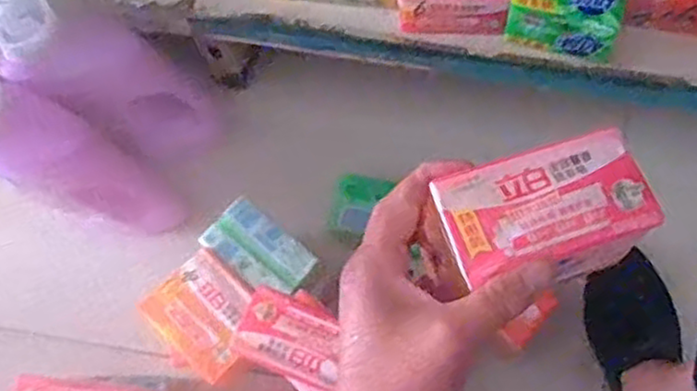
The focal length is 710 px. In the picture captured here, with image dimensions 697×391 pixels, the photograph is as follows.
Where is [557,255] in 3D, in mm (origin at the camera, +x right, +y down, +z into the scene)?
(102, 29, 335)

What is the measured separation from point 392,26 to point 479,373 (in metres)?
0.39

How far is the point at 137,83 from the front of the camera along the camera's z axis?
766mm

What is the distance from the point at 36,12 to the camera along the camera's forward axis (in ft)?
2.18

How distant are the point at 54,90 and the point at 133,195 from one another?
0.13 meters

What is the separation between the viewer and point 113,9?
0.73 meters

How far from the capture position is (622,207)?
0.34 meters

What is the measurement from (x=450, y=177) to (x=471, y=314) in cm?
7.3

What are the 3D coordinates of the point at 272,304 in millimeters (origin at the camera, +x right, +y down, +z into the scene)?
(-58, 90, 593)

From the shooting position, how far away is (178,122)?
2.605ft

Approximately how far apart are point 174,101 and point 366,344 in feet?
1.72

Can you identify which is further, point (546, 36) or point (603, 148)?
point (546, 36)

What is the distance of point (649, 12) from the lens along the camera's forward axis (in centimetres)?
67.2

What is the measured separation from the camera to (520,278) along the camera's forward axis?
0.33m

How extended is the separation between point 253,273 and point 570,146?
17.11 inches

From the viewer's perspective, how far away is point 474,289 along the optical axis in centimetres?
32.6

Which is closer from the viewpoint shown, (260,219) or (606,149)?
(606,149)

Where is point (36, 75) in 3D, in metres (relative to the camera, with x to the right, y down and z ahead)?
(-0.280, -0.110, 0.688)

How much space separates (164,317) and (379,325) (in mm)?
436

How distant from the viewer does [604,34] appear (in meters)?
0.65
